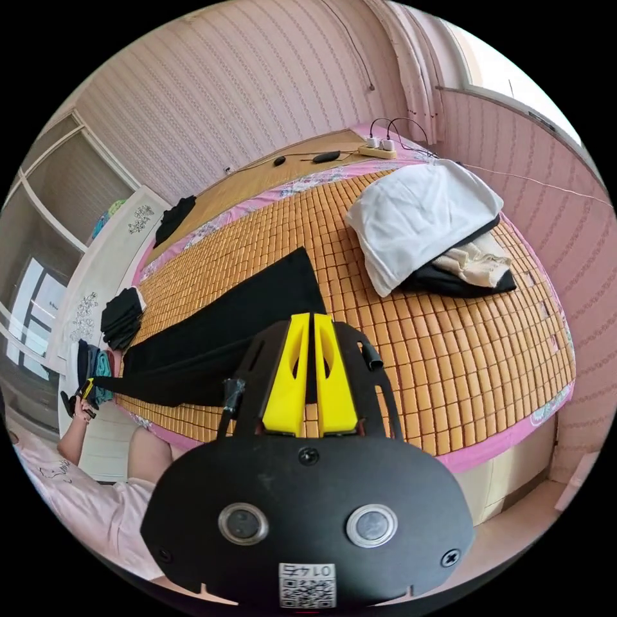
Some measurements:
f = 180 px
Input: Where along the depth axis is the spot at (x=236, y=448), counting from the camera in millimetres? Digits only.
Output: 45
Input: Measure how far the spot at (x=445, y=177) and the spot at (x=207, y=415) are from each other. Measure in millimetres. Digits only.
Output: 849
Input: In the actual world, the spot at (x=181, y=335) is how far from the spot at (x=376, y=172) in millimetres? Digits only.
Output: 982
Input: Say the depth of the spot at (x=181, y=335). Measure in millimetres. Digits only.
Output: 542
